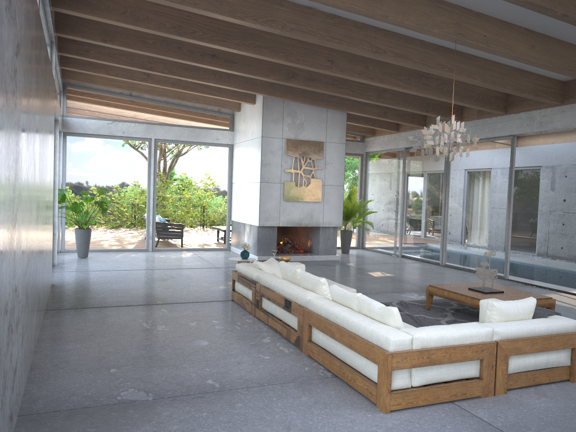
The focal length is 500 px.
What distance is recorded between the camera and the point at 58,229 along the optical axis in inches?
437

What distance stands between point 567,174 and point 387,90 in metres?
6.37

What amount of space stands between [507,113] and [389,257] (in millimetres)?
4522

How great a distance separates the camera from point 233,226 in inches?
494

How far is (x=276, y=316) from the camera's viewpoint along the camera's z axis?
17.7 feet

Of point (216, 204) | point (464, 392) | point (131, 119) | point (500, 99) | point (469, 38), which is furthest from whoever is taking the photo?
point (216, 204)

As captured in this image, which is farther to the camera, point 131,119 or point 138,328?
point 131,119

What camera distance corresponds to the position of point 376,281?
878 centimetres

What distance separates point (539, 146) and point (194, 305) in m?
11.3

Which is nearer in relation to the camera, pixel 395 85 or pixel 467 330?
pixel 467 330

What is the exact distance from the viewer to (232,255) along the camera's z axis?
38.2 feet

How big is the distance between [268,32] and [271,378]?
533 cm

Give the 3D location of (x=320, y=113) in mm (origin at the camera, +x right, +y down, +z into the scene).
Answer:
(722, -2279, 11137)

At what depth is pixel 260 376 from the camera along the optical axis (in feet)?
13.3

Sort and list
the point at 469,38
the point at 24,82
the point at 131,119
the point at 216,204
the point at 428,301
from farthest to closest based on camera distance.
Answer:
the point at 216,204, the point at 131,119, the point at 428,301, the point at 469,38, the point at 24,82

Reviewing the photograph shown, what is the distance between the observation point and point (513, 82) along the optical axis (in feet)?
25.7

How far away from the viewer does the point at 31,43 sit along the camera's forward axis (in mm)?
3681

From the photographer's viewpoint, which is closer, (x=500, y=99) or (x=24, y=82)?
(x=24, y=82)

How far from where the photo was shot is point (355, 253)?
12876 millimetres

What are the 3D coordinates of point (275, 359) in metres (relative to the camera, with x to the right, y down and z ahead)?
(-0.11, 1.29, 4.46)

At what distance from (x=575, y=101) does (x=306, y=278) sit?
19.4 ft

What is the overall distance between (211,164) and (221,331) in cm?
763

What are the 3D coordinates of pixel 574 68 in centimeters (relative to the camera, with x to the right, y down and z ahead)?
(385, -198, 670)
